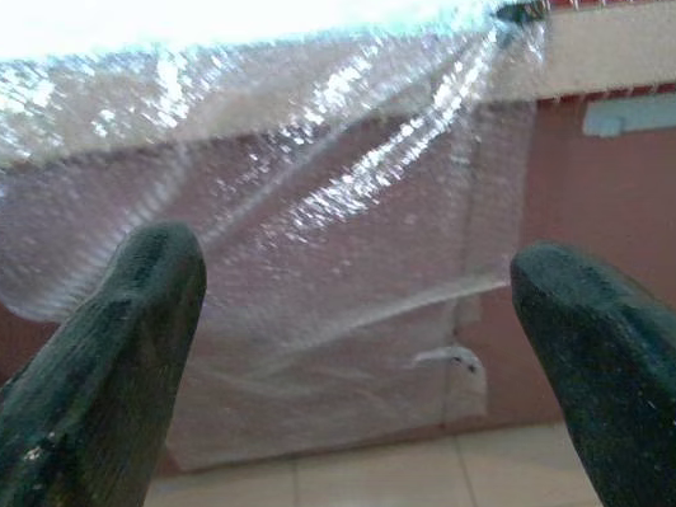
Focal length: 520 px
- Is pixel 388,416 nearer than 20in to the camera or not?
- no
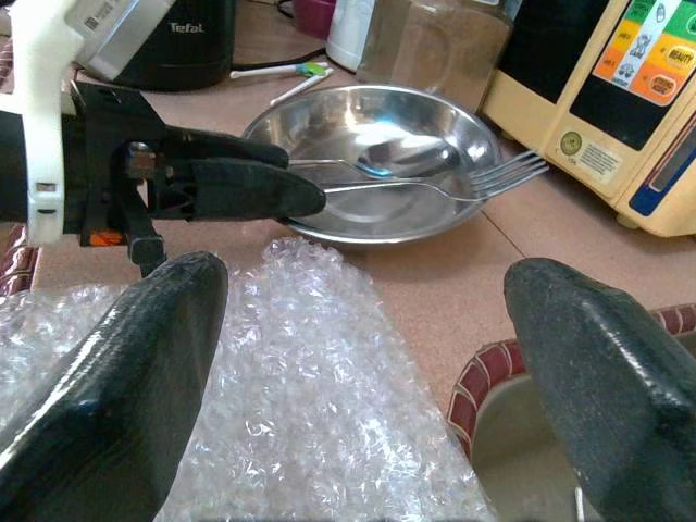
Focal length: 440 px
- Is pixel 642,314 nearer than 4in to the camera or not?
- yes
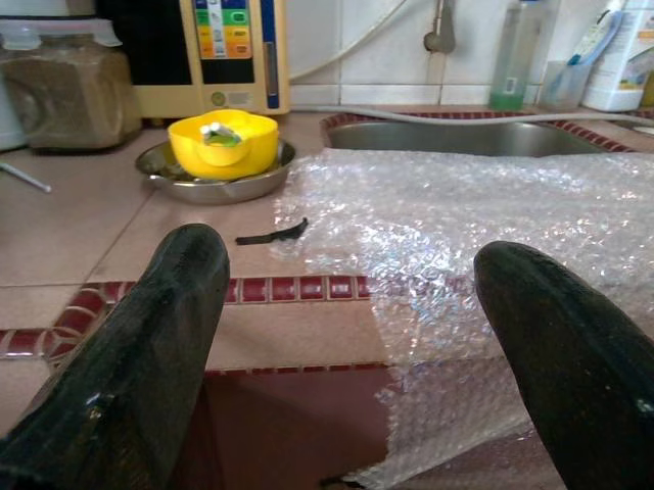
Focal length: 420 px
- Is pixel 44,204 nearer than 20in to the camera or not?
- yes
